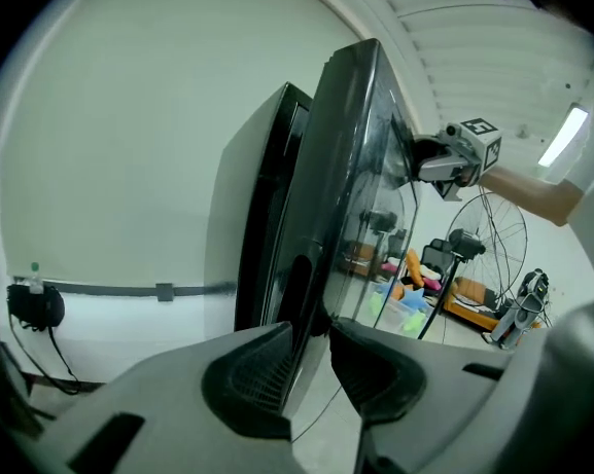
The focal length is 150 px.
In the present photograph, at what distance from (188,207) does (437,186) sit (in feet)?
2.66

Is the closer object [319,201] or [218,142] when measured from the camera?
[319,201]

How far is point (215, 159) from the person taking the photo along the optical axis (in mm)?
594

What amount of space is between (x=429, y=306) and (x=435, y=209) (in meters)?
2.00

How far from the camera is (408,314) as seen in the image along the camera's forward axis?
1.33 meters

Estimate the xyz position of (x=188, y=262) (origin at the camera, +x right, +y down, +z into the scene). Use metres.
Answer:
(-0.507, 0.115, 0.650)

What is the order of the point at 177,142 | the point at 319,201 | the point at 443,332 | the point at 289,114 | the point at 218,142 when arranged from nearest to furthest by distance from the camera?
the point at 319,201, the point at 289,114, the point at 177,142, the point at 218,142, the point at 443,332

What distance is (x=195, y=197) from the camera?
1.946 feet

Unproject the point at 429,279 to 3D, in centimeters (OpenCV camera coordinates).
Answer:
(175.7, 54.5, 161.9)

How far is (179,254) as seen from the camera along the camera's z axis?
615mm

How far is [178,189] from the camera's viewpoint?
544 mm

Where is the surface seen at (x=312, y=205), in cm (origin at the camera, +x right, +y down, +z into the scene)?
(1.0, -2.0, 9.8)

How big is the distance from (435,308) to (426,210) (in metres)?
2.03

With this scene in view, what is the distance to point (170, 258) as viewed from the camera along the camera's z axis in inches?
23.29

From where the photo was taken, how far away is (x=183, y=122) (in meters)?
0.47

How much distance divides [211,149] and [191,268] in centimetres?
54.3

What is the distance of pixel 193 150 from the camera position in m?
0.53

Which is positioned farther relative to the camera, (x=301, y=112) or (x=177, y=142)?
(x=177, y=142)

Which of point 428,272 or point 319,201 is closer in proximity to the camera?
point 319,201

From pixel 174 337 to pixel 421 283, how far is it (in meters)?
2.45

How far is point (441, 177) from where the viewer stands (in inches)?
6.79

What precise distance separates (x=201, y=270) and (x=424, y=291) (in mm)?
2361

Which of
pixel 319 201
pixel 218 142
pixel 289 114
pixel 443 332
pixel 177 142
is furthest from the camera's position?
pixel 443 332
